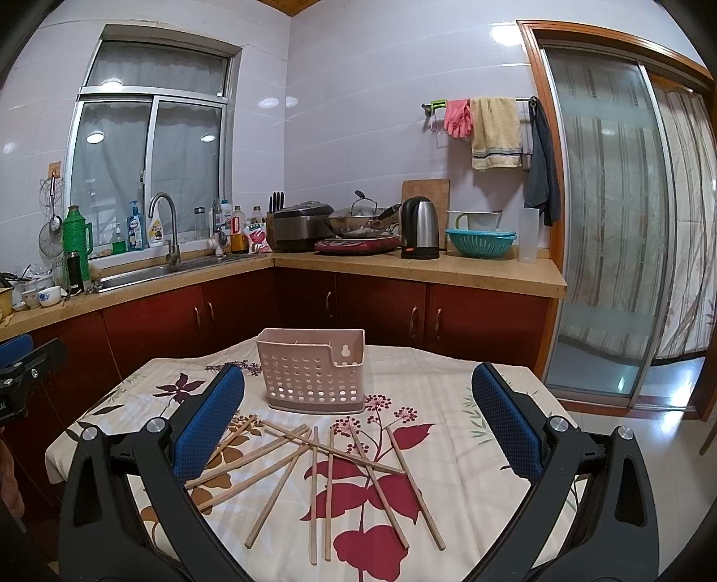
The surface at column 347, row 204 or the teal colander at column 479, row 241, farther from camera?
the surface at column 347, row 204
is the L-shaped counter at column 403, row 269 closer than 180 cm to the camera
yes
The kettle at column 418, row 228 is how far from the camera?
about 95.9 cm
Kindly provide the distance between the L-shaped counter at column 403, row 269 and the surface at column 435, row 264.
about 11.6 cm
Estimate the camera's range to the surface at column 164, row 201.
about 121.6 cm
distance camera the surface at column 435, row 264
about 87.3 cm
